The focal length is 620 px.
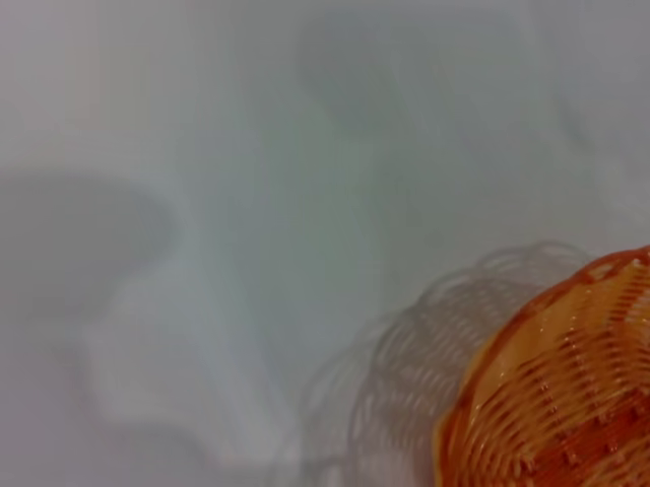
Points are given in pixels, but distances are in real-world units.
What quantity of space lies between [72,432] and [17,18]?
0.471ft

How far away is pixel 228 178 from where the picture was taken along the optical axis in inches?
9.25

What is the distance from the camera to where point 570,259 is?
0.947ft

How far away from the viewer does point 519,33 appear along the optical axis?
0.306m

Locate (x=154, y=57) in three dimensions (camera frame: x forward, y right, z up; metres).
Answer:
(0.235, -0.061, 0.071)

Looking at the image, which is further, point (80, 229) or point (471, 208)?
point (471, 208)

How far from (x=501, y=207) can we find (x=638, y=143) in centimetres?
9.8

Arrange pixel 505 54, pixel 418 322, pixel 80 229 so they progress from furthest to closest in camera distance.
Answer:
1. pixel 505 54
2. pixel 418 322
3. pixel 80 229

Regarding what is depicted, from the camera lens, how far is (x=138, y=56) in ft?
0.762

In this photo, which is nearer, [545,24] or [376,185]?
[376,185]

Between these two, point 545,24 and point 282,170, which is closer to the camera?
point 282,170

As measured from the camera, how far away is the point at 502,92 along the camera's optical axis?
0.294 meters

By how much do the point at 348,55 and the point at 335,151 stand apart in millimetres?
45

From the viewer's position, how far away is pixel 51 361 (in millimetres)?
200

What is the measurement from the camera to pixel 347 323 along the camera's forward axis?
24.0cm

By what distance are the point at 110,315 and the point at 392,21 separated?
6.89 inches

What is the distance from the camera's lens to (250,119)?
244mm

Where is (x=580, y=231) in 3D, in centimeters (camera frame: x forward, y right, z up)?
(29.4, 12.4, 0.7)

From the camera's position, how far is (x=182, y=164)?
0.754 feet

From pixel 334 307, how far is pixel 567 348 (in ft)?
0.313

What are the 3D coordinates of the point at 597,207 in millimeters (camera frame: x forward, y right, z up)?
(301, 135, 19)

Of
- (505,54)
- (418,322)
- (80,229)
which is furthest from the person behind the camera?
(505,54)

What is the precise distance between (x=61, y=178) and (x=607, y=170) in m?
0.250
